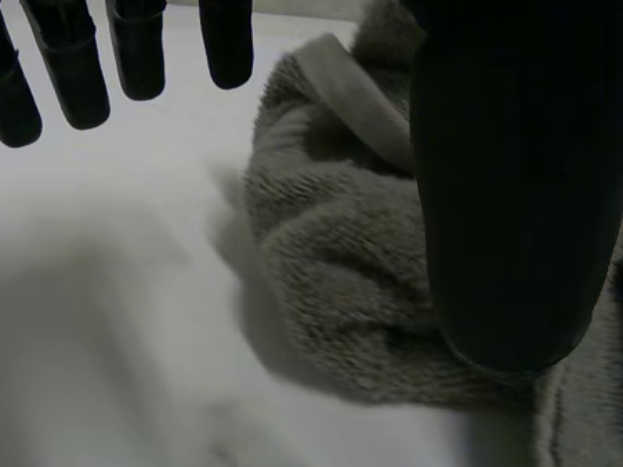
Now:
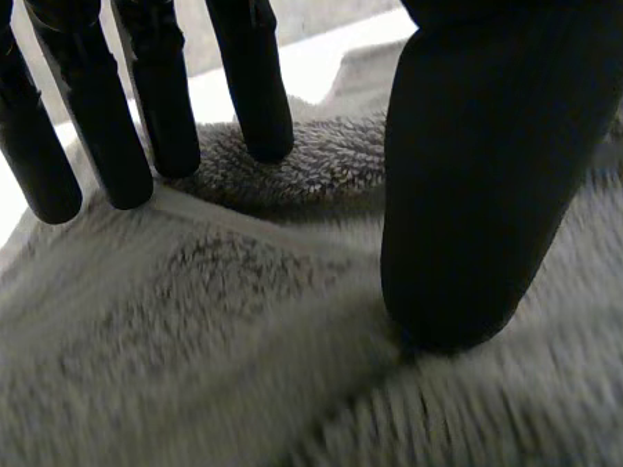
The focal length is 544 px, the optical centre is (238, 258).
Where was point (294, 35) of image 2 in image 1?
[275, 6]
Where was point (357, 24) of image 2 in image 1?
[327, 21]
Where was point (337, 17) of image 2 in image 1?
[315, 8]
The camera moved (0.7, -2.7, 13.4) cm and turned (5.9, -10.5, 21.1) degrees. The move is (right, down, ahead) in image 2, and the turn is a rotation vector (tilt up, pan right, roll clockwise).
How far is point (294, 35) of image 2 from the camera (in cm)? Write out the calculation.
Match in image 1: (275, 6)
Lens distortion: small
Without the rotation = (275, 6) rotated by (-5.9, 10.5, -21.1) degrees = (290, 53)
Disparity in y = 53 - 35 = 18 px
Pixels from centre = 53 - 258 = -205 px
Depth = (focal length · move down - pixels from centre · move ahead) / disparity = (544 · (-2.7) - (-205) · 13.4) / 18 = (-1468.8 - (-2747)) / 18 = 1278.2 / 18 = 71.0 cm
